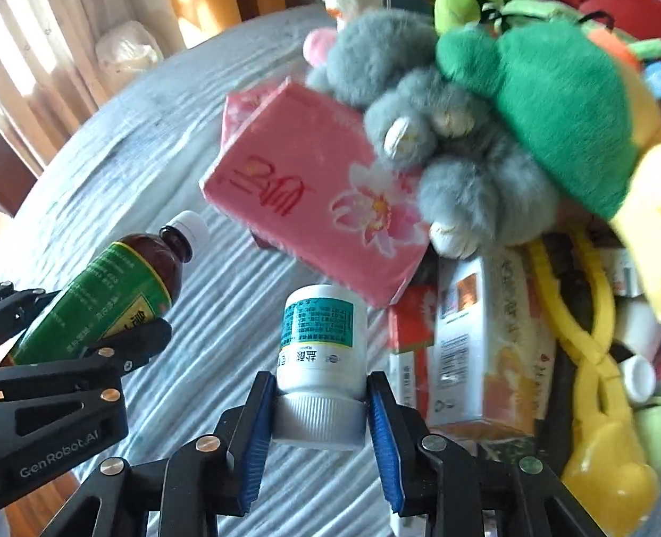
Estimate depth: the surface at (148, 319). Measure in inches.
5.4 in
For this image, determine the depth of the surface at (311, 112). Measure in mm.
159 mm
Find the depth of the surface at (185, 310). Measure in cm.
20.2 cm
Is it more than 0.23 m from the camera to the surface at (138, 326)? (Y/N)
N
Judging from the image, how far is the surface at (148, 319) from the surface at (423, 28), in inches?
7.9 in
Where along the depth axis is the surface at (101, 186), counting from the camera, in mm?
290 mm
